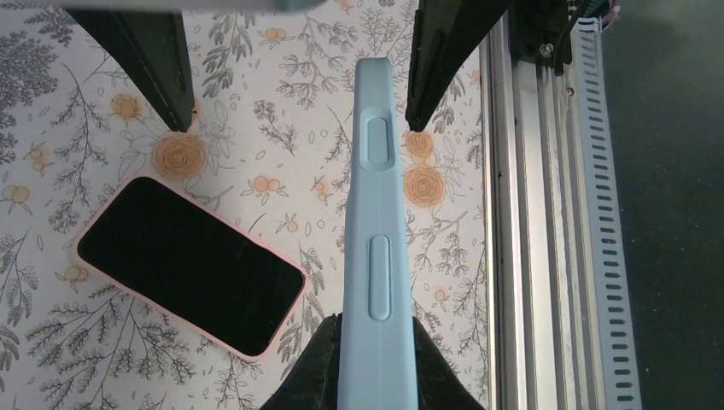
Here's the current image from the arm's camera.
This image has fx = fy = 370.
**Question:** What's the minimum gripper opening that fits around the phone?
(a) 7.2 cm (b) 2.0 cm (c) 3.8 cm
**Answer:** (a)

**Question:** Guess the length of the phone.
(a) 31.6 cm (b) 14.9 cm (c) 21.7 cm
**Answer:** (b)

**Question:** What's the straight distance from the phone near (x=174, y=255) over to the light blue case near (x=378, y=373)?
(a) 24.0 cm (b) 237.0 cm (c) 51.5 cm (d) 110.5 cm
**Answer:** (a)

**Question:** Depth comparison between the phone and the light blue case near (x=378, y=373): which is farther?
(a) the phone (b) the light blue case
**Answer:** (a)

